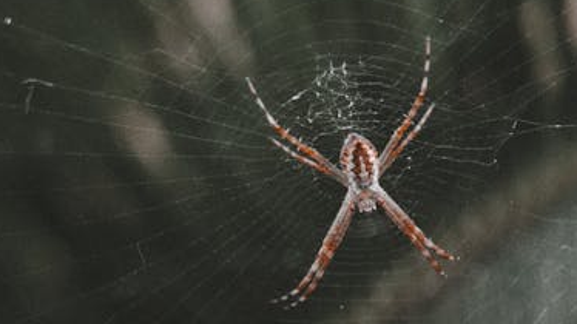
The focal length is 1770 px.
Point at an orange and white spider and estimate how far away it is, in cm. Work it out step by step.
Location: (358, 185)
Endpoints: (300, 303), (426, 40)
Size in the image = √((426 − 300)² + (303 − 40)²) = 292 px
True size ≈ 3.9 cm
Distance from the camera = focal length × true size / size in the image = 1770 × 3.9 / 292 = 23.6 cm
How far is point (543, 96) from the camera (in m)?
0.218
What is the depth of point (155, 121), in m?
0.211
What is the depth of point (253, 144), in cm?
22.3
